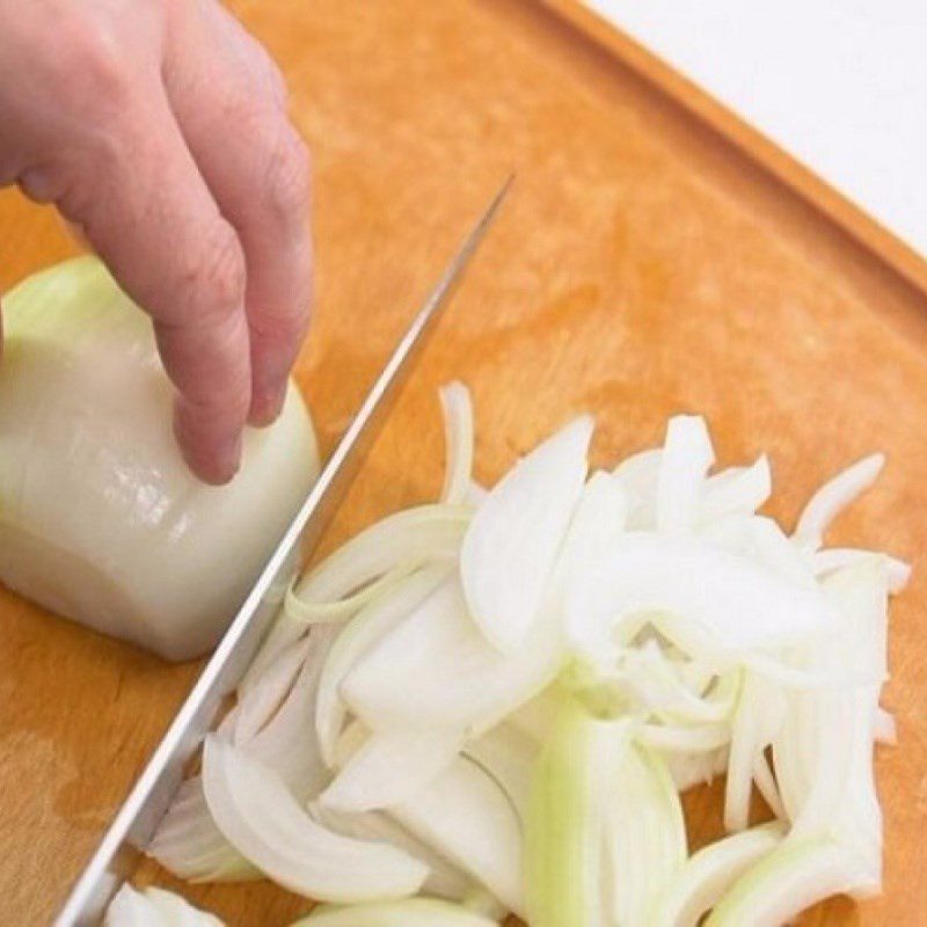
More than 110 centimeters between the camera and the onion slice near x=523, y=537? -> No
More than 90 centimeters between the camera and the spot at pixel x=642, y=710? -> No
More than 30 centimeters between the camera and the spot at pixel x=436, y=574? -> Yes
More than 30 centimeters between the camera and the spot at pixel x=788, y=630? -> Yes
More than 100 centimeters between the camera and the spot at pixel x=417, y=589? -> No
